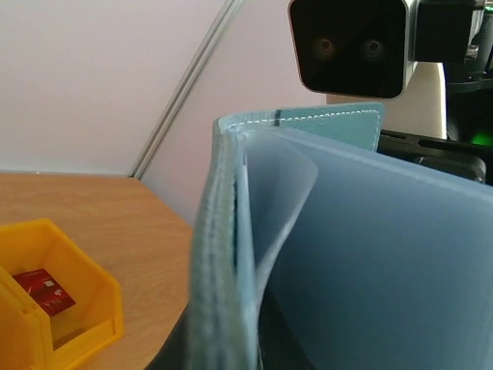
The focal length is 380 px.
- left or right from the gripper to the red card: left
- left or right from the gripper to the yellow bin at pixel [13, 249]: left
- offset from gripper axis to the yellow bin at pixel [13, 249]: left: 10.5in, down: 8.3in
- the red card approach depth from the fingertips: 11.0in
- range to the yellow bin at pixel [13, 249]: 17.8in
